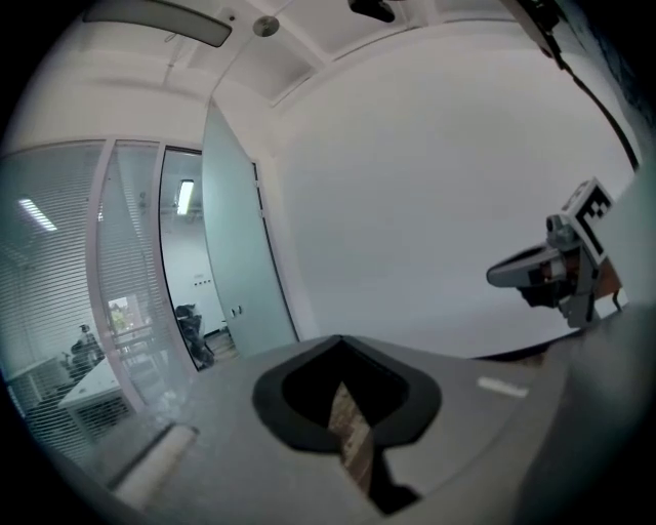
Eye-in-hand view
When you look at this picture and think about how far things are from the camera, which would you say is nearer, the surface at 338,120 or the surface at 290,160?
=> surface at 338,120
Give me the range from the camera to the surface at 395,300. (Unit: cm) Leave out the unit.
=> 107.2
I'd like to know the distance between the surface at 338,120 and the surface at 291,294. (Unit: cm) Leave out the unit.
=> 162.1
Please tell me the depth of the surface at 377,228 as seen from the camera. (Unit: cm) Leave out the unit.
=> 107.0
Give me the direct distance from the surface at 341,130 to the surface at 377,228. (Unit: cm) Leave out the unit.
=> 90.6
